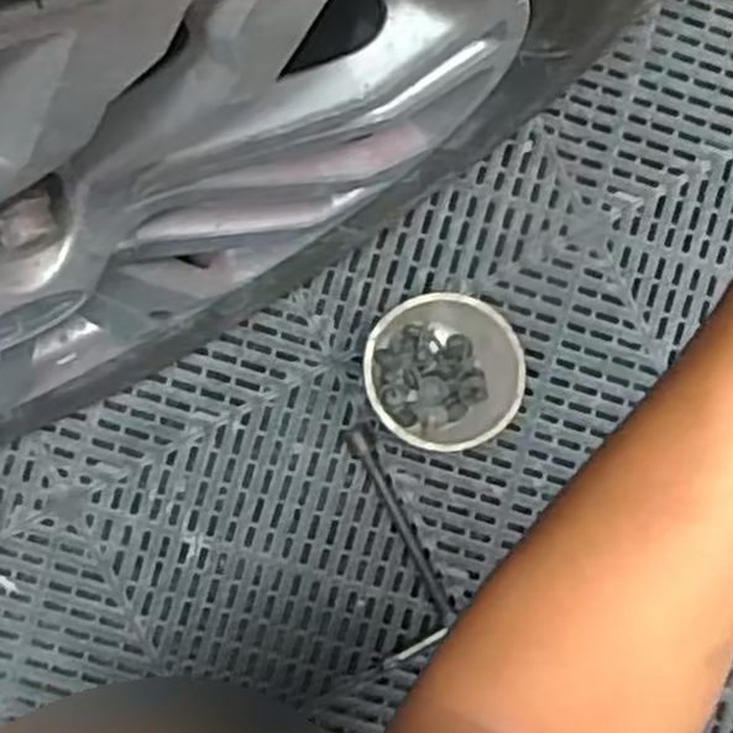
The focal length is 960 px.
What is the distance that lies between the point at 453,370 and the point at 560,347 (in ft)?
0.272

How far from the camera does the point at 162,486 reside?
630mm

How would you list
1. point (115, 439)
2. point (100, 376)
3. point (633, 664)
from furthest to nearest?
1. point (115, 439)
2. point (100, 376)
3. point (633, 664)

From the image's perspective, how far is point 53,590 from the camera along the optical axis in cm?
62.6

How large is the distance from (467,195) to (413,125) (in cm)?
25.3

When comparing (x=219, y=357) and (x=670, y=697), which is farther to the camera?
(x=219, y=357)

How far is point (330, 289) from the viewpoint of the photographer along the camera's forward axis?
2.119ft

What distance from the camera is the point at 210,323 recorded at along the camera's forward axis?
565 millimetres

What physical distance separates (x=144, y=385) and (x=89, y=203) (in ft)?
1.078

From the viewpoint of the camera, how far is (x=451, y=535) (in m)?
0.649

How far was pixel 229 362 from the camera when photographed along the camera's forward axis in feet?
2.083

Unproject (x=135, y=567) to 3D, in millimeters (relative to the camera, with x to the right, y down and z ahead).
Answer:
(-153, 134, 630)

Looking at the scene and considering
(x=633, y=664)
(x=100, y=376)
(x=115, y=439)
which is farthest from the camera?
(x=115, y=439)

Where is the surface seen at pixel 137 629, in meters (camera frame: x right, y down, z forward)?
(-0.152, 0.175, 0.628)

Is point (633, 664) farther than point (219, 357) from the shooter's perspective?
No

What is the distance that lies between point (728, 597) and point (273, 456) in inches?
14.02

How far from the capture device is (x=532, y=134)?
2.176 feet

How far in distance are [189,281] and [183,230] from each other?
70 mm

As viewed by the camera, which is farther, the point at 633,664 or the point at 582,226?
the point at 582,226

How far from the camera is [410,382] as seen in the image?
2.078ft

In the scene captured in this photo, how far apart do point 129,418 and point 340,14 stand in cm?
40.3

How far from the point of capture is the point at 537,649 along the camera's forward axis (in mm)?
333

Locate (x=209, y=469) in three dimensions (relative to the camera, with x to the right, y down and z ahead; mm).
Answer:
(-104, 69, 634)
